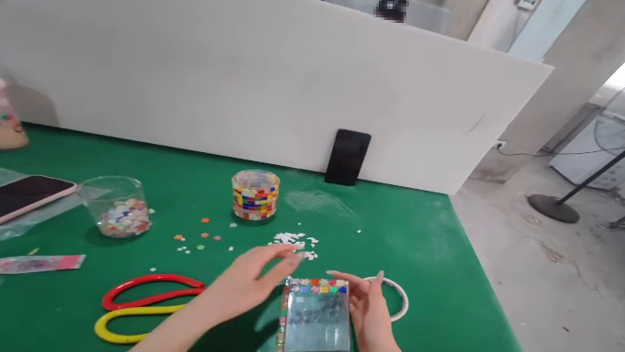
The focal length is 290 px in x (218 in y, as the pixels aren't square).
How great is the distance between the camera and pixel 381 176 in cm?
68.3

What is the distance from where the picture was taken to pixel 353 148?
2.115ft

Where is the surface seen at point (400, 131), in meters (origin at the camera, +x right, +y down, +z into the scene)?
(0.187, -0.125, 0.607)

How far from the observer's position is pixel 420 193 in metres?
0.69

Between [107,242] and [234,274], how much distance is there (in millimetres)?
268

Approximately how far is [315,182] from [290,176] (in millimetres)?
58

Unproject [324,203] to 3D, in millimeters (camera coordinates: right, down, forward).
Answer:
(27, 78, 609)

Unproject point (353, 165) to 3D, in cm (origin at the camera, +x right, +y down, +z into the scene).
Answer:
(9.6, -3.2, 66.8)

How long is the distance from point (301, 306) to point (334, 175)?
1.368ft

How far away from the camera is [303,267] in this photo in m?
0.44

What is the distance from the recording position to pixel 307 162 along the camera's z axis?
26.47 inches

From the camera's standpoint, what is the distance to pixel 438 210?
2.072 ft

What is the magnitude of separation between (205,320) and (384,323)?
185 millimetres

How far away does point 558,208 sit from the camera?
2.10 m

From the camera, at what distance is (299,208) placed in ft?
1.93

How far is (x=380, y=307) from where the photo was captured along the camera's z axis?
304mm
